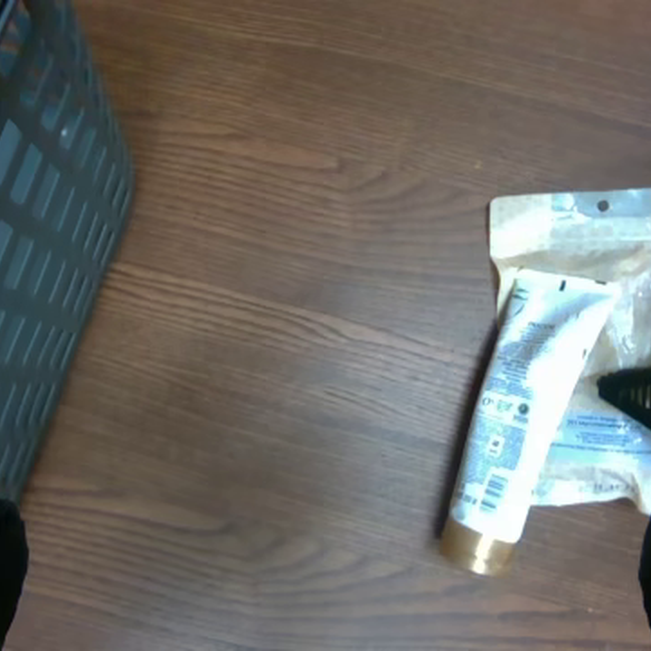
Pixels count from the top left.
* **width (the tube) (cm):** 5
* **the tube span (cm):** 22
